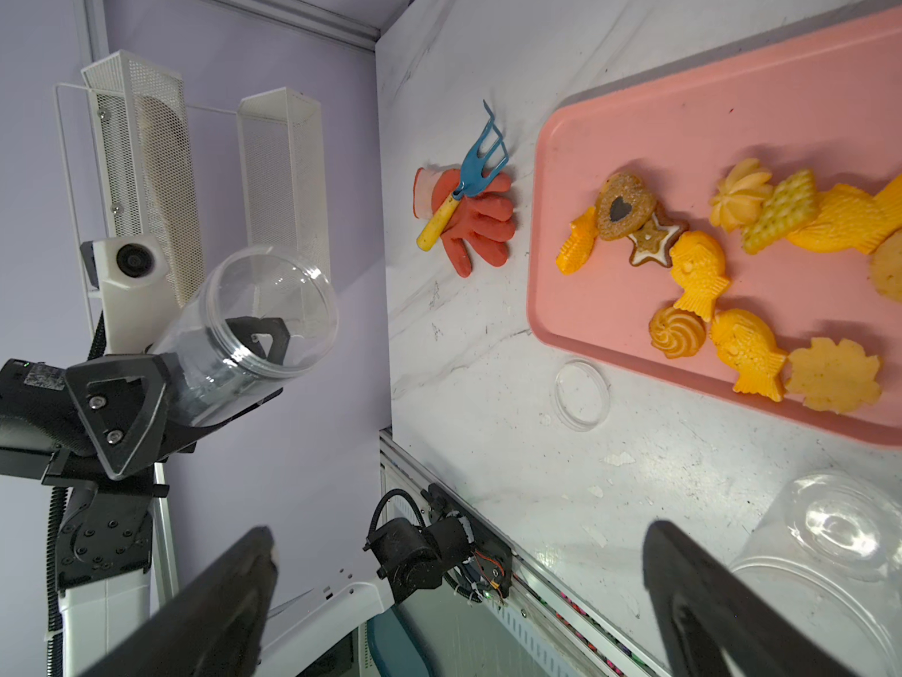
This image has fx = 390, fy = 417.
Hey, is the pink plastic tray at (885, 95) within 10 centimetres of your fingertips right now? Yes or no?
No

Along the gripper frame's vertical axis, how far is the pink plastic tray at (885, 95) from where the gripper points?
Up 9.8 centimetres

